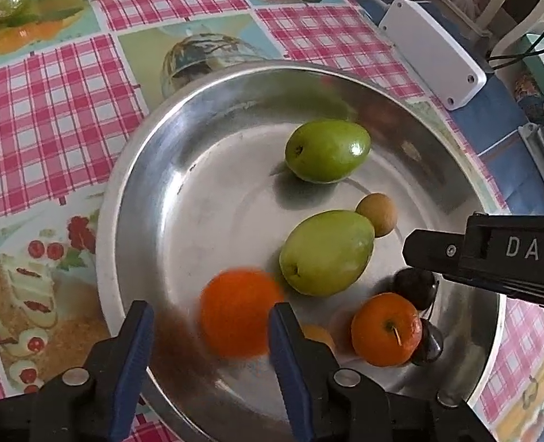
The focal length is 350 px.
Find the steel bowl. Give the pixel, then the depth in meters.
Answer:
[144, 181], 0.153 meters

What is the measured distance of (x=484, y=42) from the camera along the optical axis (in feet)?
1.37

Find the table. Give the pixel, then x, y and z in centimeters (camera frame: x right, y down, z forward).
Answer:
[41,135], at (-13.2, -5.1, 16.9)

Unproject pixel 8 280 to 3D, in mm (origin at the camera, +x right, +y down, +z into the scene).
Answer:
(-127, 30, 135)

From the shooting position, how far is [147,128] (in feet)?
0.51

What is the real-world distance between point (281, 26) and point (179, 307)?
0.767ft

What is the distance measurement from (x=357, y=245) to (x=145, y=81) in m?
0.16

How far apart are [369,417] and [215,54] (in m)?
0.24

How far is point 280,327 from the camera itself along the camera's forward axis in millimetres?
100

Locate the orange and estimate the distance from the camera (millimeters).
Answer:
(236, 313), 133 millimeters

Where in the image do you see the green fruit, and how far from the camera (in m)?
(328, 253), 0.156 m

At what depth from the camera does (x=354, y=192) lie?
0.702 ft

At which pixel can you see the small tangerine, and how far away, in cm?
[385,330], 15.4 cm

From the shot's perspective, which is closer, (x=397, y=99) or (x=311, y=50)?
(x=397, y=99)

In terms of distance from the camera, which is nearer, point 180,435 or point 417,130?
point 180,435

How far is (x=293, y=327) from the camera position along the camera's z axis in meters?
0.10

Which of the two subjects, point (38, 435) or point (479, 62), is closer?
point (38, 435)

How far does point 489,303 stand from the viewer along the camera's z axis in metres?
0.18

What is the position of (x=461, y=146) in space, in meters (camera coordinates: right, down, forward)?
(0.168, -0.062, 0.272)

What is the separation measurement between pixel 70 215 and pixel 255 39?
0.613ft

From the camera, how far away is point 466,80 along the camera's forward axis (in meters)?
0.26

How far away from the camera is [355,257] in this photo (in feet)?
0.52
